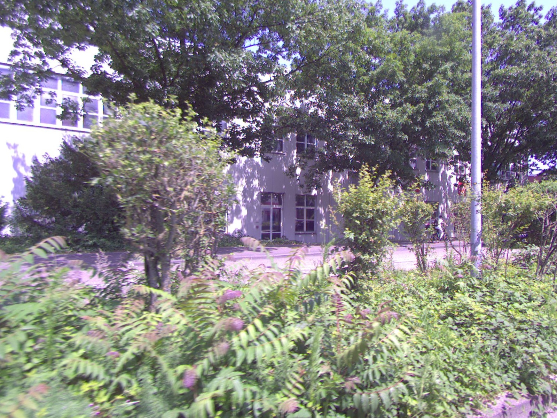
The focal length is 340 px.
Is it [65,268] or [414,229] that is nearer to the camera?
[414,229]

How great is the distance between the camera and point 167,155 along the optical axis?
8.61 feet

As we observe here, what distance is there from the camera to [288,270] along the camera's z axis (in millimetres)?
9748

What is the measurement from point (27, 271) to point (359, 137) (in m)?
13.9

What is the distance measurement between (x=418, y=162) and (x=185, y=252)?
3401 cm

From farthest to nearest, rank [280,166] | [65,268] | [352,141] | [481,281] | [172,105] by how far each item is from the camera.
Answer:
[280,166] → [352,141] → [65,268] → [481,281] → [172,105]

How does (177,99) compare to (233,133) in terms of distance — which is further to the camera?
(233,133)

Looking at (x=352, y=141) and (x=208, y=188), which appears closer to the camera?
(x=208, y=188)

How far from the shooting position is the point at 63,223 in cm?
1444

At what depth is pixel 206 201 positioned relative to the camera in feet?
10.9

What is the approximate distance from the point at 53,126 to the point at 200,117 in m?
21.0

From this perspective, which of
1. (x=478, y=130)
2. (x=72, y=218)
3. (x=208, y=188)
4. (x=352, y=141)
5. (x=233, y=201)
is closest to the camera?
(x=208, y=188)

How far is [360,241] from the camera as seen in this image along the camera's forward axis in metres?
4.22

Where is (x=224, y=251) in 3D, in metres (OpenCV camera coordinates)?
(-0.69, 0.53, 4.44)

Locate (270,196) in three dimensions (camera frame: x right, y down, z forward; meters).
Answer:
(-0.55, -0.95, 26.56)

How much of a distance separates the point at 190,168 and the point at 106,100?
0.80 metres

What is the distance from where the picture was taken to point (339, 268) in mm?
4260

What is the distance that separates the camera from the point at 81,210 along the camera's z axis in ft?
46.2

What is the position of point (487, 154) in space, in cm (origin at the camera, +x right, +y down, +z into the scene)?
(1597, -399, 2522)

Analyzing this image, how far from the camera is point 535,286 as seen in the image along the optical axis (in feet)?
14.2

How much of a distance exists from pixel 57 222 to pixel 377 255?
45.1ft

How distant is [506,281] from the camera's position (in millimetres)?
4561

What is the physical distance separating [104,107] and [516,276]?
17.0ft
